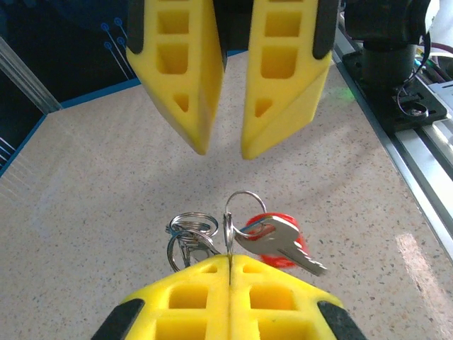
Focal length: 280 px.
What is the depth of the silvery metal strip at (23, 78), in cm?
70.0
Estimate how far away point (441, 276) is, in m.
0.223
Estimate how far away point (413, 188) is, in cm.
28.0
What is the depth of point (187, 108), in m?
0.091
